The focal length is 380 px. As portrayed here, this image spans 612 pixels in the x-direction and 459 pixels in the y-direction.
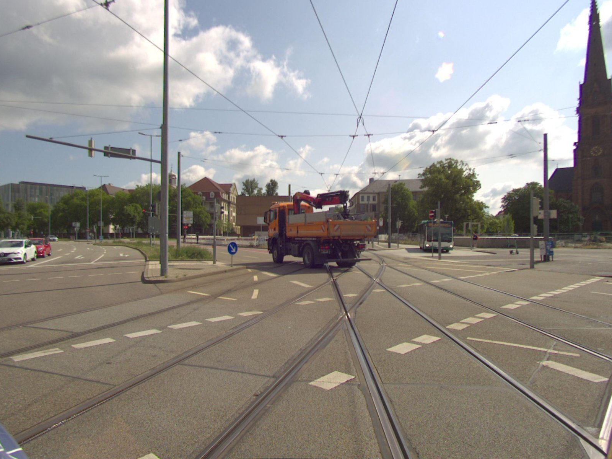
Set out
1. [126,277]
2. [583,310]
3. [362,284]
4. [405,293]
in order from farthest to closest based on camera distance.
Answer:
1. [126,277]
2. [362,284]
3. [405,293]
4. [583,310]

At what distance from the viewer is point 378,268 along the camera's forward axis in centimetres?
1868

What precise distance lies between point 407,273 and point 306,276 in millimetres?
4535

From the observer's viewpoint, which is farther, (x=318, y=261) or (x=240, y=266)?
(x=240, y=266)

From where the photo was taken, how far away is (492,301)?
913 centimetres

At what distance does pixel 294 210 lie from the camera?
2089 cm

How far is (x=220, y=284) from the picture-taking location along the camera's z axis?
11750mm

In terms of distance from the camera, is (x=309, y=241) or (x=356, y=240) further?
(x=309, y=241)

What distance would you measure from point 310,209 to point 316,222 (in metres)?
4.40

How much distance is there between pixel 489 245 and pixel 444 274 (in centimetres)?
3627

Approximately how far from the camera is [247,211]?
61047 mm

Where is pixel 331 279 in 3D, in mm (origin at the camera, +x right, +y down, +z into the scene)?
(881, 1731, 13704)

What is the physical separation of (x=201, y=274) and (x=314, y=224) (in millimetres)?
5666

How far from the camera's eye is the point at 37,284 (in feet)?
40.3

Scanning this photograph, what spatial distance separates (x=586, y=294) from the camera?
10478mm

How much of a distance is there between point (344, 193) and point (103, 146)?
39.6 ft

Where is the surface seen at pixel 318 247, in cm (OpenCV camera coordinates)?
(55, 77, 1679)

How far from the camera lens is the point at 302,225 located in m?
18.1

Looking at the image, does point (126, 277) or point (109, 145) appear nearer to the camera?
point (126, 277)

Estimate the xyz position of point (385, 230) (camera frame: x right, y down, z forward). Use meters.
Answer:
(3.40, 0.04, 16.63)

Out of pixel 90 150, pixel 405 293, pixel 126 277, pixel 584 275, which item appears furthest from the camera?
pixel 90 150

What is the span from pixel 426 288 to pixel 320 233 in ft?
20.6

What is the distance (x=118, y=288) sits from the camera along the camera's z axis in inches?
424
